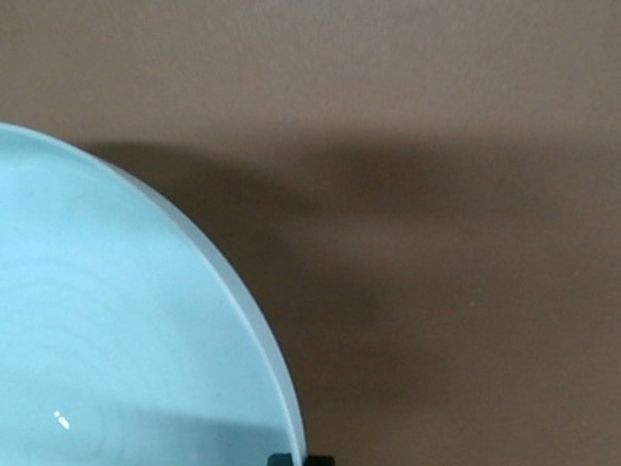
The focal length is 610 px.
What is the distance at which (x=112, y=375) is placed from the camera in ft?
0.634

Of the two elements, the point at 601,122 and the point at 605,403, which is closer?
the point at 601,122

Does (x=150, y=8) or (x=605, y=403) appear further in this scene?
(x=605, y=403)

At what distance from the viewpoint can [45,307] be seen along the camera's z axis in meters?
0.194

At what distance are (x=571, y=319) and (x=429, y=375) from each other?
63mm

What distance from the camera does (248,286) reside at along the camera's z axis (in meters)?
0.251

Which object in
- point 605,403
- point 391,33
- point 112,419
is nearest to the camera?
point 112,419

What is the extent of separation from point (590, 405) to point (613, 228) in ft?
0.255

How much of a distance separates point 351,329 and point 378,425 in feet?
0.154

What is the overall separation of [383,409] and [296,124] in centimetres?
12.5

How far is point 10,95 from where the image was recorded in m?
0.241

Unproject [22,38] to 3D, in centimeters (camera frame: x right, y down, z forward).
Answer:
(-10.6, -7.1, 23.5)

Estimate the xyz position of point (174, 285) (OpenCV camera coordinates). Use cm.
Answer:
(-3.9, 1.5, 17.7)

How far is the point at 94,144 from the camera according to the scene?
24.2cm

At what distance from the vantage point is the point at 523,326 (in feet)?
0.803

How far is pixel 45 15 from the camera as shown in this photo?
23.2 centimetres

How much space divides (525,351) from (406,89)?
11.7cm

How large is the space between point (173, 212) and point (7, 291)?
0.073m

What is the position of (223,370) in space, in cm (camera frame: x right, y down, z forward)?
(-2.5, 4.0, 17.7)

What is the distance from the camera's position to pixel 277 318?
0.253m

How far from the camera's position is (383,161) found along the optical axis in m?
0.234

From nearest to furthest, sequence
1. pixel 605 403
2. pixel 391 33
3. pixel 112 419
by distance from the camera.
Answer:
pixel 112 419 < pixel 391 33 < pixel 605 403
